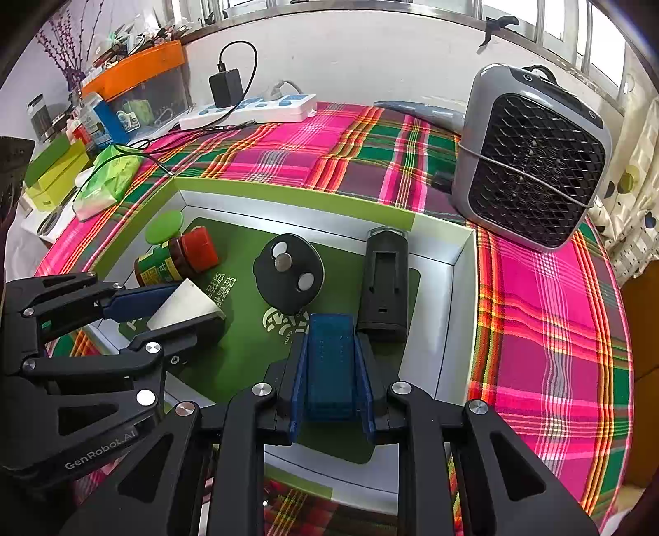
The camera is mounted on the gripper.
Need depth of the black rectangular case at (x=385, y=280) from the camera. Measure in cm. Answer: Depth: 12.6 centimeters.
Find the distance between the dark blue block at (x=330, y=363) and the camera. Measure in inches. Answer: It's 4.2 inches away.
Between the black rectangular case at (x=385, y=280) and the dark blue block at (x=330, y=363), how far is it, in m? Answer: roughly 0.049 meters
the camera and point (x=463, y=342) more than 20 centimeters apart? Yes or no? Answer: no
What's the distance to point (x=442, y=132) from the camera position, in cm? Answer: Roughly 29.1 centimeters.
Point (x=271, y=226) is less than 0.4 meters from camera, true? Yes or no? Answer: yes
